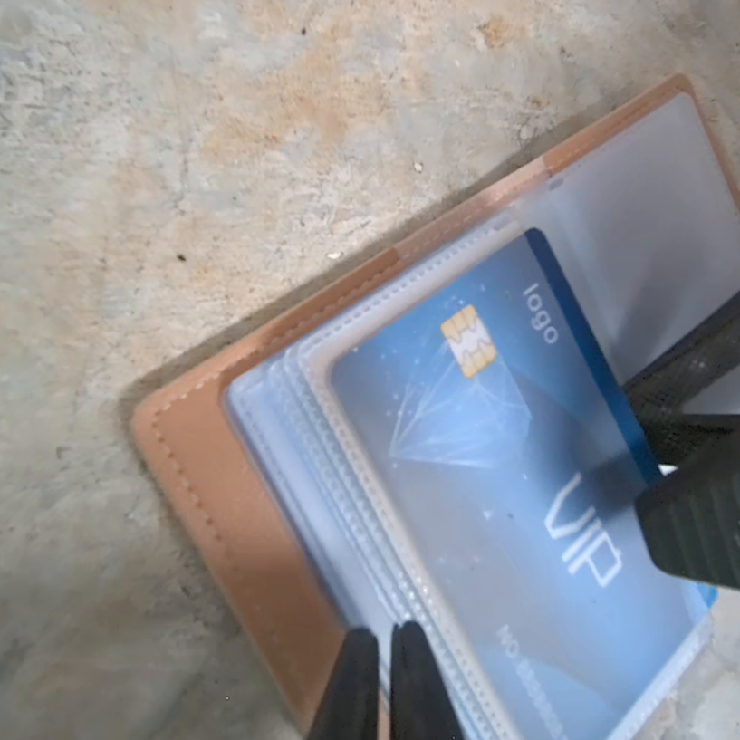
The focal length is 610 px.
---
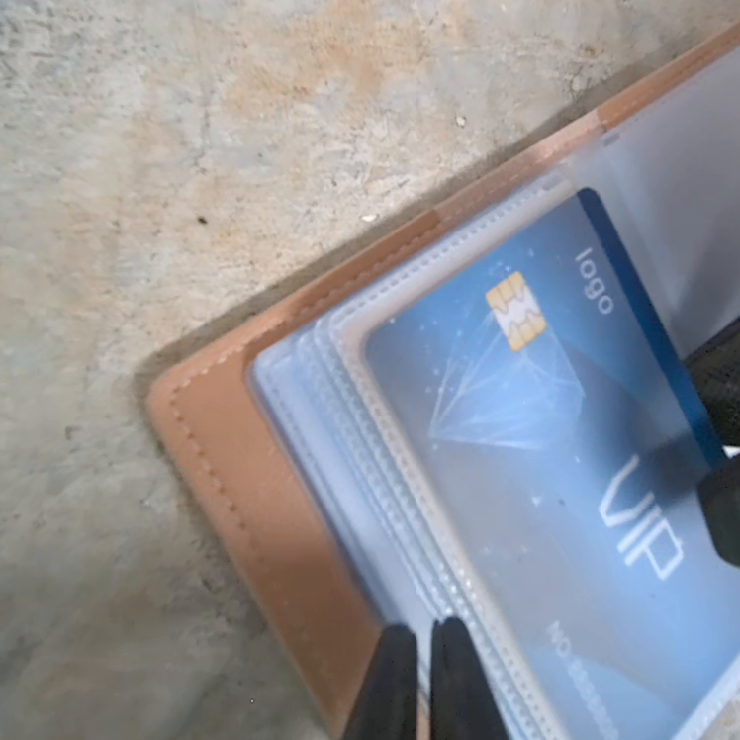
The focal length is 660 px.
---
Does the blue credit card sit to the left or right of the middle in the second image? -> Right.
